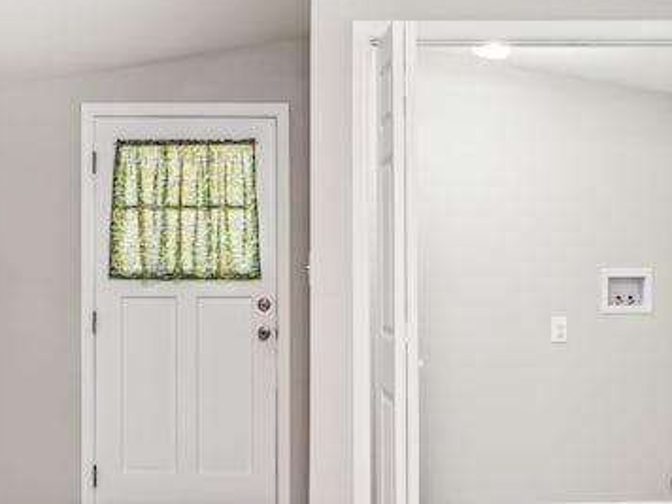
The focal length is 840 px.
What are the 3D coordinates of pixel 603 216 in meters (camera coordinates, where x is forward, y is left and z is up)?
(4.31, -1.36, 0.18)

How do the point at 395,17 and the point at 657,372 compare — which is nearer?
the point at 395,17

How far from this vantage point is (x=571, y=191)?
4318 millimetres

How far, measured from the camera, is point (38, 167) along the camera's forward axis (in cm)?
420

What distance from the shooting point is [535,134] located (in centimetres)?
433

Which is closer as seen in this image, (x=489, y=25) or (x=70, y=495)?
(x=489, y=25)

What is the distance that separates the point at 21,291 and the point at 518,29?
2650mm

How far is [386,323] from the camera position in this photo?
9.58 ft

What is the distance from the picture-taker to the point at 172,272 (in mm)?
4185

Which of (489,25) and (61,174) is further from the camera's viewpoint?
(61,174)

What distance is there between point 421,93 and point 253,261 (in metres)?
1.21

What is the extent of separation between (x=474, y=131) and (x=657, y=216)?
1030mm

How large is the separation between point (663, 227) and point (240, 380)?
89.8 inches

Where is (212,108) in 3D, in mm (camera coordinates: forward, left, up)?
(4245, 613, 708)

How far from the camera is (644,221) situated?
4315 millimetres

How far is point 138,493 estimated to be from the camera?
4138 mm

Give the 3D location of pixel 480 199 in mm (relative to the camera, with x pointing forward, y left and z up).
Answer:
(4298, -732, 265)

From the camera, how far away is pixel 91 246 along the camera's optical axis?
4.18 meters

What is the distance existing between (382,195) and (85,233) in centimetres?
185

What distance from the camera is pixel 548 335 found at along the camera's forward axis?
14.0ft

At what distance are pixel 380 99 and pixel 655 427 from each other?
2409 millimetres
